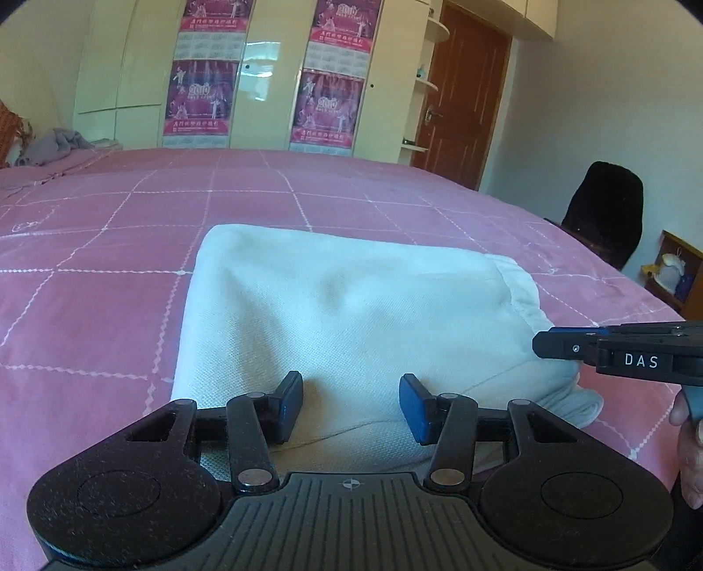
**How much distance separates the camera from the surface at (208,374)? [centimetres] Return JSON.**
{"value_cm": 14.3}

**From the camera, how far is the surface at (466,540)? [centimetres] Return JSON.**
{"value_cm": 4.3}

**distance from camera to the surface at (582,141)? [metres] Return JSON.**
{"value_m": 1.798}

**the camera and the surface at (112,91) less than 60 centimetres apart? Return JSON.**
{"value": false}

